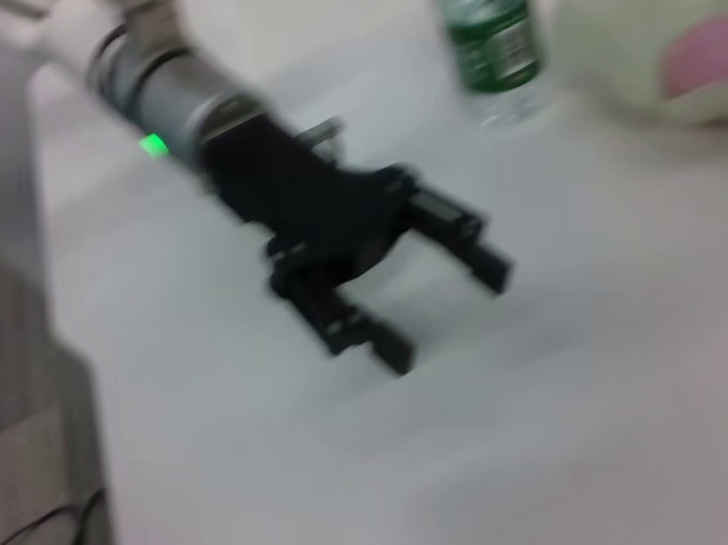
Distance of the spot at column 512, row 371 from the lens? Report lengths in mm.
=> about 373 mm
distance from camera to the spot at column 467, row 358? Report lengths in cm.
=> about 38.6 cm
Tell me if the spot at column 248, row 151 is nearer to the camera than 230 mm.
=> no
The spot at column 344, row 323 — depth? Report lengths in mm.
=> about 310 mm
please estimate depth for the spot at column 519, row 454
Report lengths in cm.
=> about 34.4 cm
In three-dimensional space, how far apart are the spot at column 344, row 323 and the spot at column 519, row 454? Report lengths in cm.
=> about 10.9 cm
